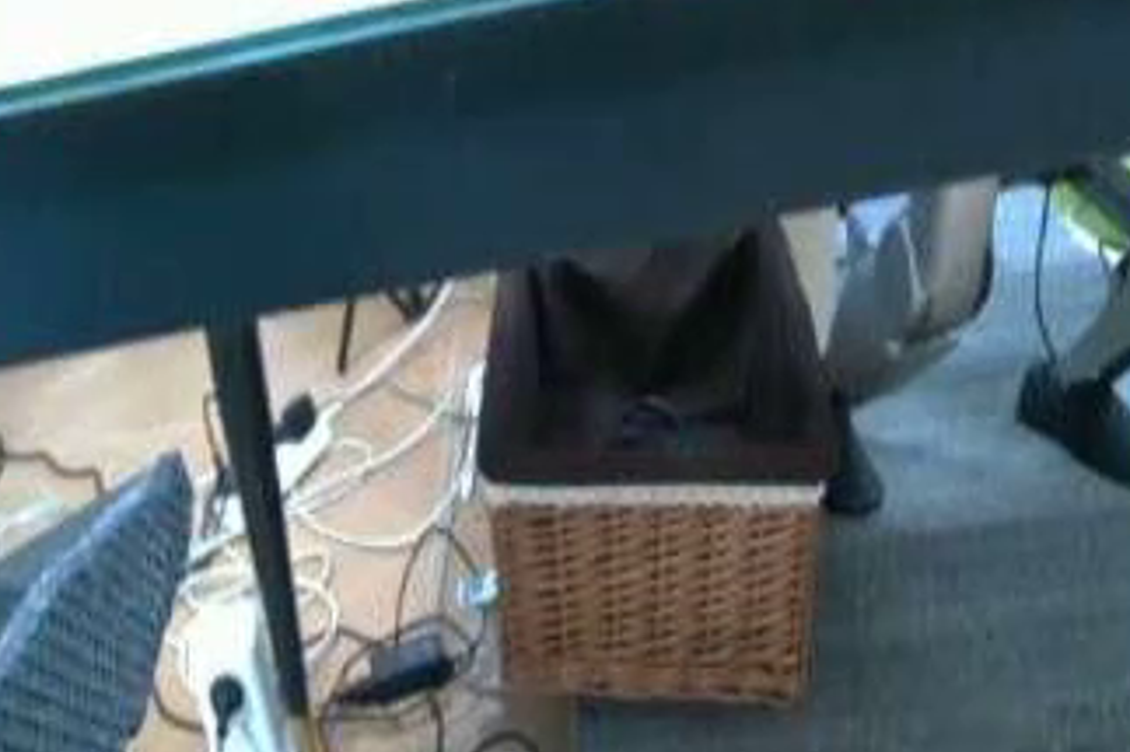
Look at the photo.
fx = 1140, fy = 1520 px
Give the true size of the wicker basket located at <648, 592> along its longest axis. -> approx. 28.8cm
